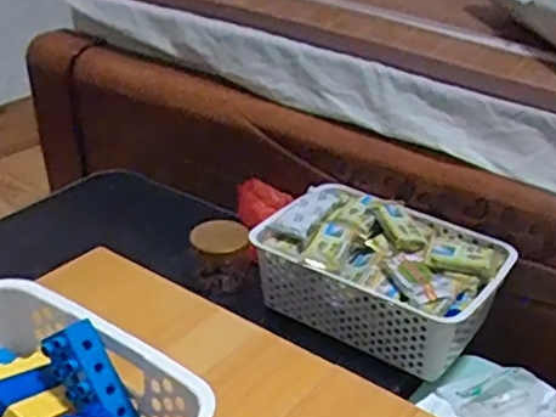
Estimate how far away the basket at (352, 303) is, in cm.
91.5
